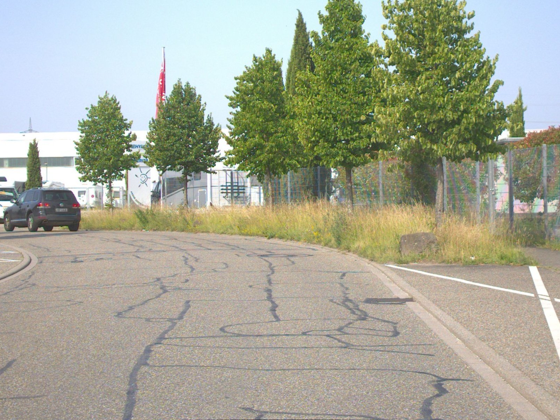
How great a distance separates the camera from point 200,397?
8.70 m

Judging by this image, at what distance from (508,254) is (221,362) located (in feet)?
37.3

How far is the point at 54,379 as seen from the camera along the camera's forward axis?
375 inches

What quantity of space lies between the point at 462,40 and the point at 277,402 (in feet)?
50.6

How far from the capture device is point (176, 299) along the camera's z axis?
15.6 metres

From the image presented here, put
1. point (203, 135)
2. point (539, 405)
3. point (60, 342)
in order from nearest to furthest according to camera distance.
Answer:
point (539, 405) → point (60, 342) → point (203, 135)

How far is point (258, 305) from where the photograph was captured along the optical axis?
15.0 metres

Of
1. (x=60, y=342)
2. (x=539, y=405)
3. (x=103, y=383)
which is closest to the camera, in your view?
(x=539, y=405)

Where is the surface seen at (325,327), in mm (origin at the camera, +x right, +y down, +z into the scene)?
(486, 1240, 12789)

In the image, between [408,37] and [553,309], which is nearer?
[553,309]

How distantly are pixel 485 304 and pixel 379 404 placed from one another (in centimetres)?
648

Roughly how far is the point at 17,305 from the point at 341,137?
1500cm

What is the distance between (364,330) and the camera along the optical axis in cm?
1264

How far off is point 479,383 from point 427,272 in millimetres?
10277

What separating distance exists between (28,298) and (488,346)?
25.6ft

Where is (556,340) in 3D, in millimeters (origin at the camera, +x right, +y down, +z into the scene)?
(2601, 1214, 11293)

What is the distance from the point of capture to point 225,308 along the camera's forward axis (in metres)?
14.6

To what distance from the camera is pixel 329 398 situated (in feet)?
28.7

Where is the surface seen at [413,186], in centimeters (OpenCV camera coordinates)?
(403, -72, 3607)

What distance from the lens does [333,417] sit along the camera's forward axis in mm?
7896

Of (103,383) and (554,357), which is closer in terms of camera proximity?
(103,383)

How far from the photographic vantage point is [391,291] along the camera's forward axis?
17109mm

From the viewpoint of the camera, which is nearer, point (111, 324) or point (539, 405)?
point (539, 405)
